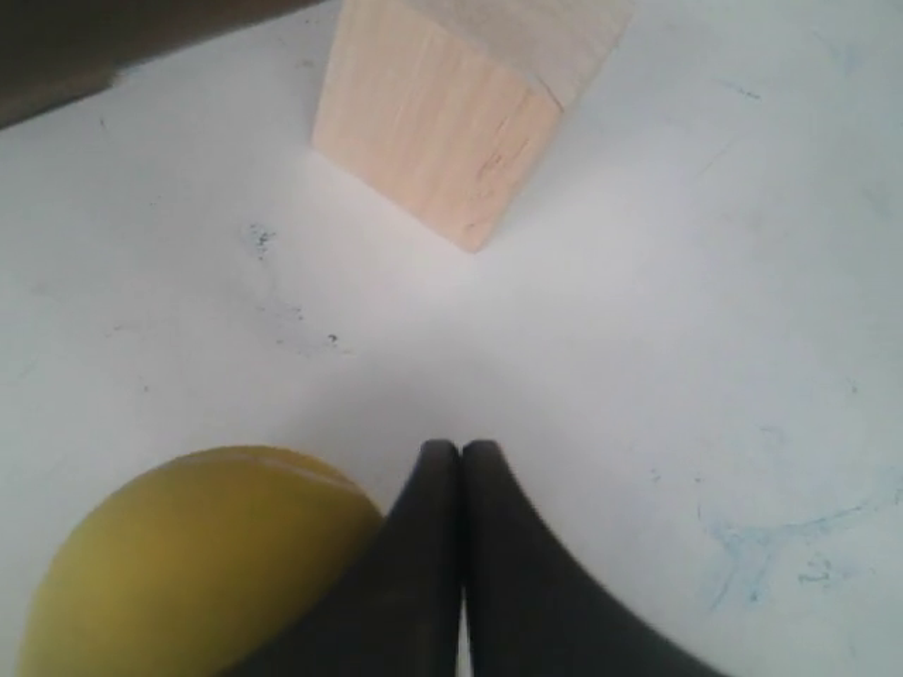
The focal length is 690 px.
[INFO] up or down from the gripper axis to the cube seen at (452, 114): up
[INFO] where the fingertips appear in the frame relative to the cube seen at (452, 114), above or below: below
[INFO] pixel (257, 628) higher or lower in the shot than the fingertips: lower
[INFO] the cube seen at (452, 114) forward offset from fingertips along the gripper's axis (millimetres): 83
